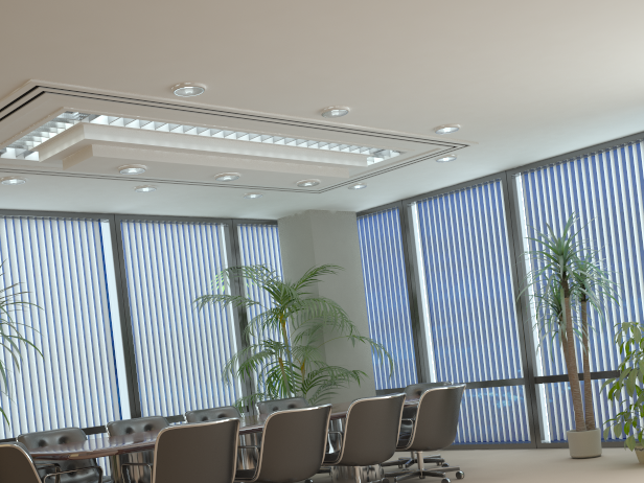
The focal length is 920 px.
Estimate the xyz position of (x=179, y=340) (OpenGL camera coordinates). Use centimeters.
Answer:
(-163, -113, -1049)

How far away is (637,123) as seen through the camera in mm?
8727

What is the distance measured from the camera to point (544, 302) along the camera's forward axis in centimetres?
905

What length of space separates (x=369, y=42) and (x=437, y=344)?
586cm

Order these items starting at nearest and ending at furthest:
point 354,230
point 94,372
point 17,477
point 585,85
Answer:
point 17,477 < point 585,85 < point 94,372 < point 354,230

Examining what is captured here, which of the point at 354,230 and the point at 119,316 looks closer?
the point at 119,316

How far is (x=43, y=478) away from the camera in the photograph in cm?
605

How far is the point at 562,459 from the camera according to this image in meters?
8.65

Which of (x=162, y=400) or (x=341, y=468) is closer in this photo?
(x=341, y=468)

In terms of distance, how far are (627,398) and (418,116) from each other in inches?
151

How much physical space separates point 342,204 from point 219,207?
5.11 feet

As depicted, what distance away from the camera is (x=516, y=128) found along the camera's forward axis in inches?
329

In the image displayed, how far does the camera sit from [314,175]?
8440 millimetres

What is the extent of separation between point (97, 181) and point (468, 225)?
4.32m

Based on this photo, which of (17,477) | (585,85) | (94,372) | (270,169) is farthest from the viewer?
(94,372)

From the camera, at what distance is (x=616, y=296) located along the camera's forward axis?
30.7 ft

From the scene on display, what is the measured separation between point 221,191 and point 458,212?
114 inches

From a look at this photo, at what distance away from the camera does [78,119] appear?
6.68 m

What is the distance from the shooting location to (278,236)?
11.8 meters

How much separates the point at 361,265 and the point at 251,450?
4514 mm

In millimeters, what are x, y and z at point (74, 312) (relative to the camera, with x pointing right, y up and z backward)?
(-2616, -746, -9729)

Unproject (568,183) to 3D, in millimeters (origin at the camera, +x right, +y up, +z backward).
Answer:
(2574, 593, -9823)

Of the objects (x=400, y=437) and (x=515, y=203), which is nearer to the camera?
(x=400, y=437)
